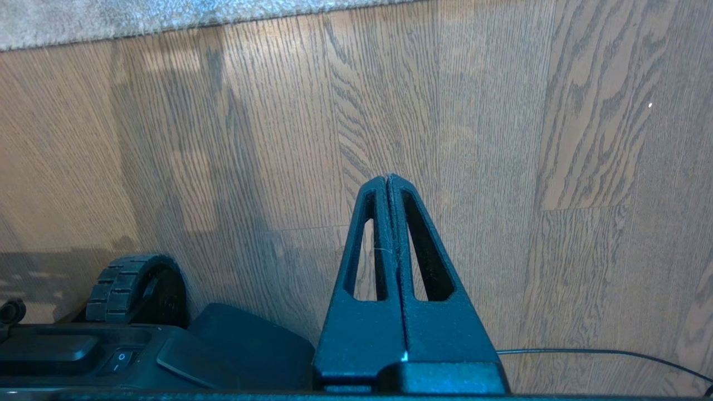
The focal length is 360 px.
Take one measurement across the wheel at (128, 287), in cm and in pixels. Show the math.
Actual size: about 12.9 cm
Endpoints: (93, 286), (185, 291)
Size in the image = sqrt((185 - 93)^2 + (291 - 286)^2) = 92 px
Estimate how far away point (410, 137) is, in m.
0.451
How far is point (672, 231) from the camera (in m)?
0.493
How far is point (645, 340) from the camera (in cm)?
57.2
